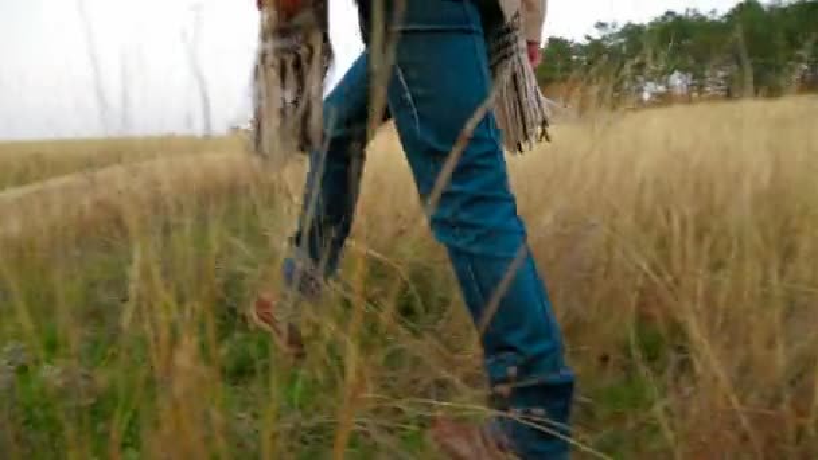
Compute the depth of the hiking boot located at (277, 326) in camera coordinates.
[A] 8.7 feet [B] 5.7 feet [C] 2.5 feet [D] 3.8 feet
A
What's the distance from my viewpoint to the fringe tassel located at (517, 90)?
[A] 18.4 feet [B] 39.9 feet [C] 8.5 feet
C
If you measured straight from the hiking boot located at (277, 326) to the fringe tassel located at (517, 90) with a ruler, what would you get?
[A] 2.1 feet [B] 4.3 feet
A
